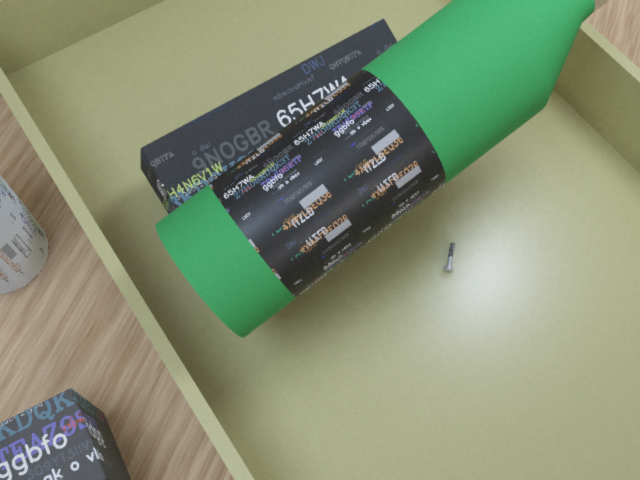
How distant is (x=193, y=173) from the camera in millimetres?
461

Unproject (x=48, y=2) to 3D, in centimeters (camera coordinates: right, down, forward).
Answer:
(-22.1, -19.4, 56.3)

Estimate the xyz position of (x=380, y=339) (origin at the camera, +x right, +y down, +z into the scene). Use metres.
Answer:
(0.043, 0.071, 0.496)

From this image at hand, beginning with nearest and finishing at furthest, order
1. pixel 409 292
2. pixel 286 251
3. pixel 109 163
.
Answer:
1. pixel 286 251
2. pixel 409 292
3. pixel 109 163

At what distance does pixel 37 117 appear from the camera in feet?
1.89

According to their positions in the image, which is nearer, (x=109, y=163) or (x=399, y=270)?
(x=399, y=270)

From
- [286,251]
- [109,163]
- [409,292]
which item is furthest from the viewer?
[109,163]

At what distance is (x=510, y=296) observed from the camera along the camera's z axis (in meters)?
0.51

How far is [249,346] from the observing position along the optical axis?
19.42 inches

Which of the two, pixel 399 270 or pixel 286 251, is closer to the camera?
pixel 286 251

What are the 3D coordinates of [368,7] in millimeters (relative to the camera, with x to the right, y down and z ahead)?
(44, -213, 633)

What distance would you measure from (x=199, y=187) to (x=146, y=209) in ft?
0.32

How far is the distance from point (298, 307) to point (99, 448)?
0.17 metres

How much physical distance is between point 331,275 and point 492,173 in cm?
15.8

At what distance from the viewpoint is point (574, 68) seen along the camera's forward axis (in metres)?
0.56

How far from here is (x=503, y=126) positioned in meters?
0.41

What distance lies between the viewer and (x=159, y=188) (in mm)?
481

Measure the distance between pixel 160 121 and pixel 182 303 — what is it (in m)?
0.16

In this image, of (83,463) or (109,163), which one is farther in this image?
(109,163)

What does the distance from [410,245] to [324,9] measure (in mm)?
247

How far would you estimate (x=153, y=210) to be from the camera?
1.772ft

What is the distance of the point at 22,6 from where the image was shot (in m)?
0.55

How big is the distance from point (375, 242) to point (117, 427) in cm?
22.8
